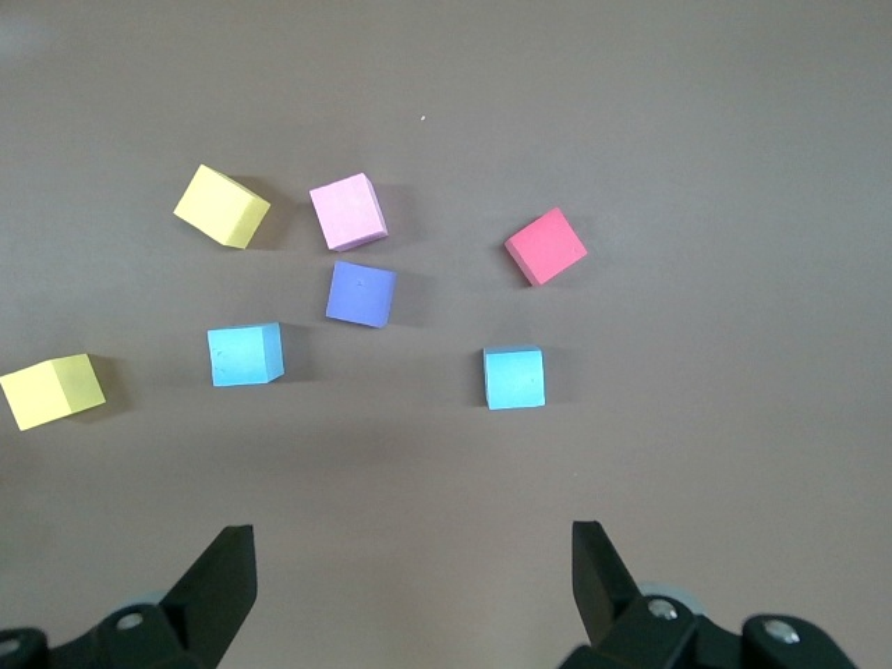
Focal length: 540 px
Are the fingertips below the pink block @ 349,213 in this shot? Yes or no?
Yes.
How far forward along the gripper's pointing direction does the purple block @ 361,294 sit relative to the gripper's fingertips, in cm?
Close to 41.2 cm.
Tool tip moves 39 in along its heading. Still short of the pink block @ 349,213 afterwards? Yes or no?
No
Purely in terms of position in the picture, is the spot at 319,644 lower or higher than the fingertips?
The spot at 319,644 is lower in the picture.
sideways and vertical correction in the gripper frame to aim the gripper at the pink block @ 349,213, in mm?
The alignment correction needed for the pink block @ 349,213 in gripper coordinates is 89 mm left and 140 mm up.
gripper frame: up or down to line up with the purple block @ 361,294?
In the gripper frame, pointing straight at the purple block @ 361,294 requires the gripper to move up.
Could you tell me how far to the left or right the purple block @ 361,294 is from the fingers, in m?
Roughly 0.077 m left for the purple block @ 361,294.
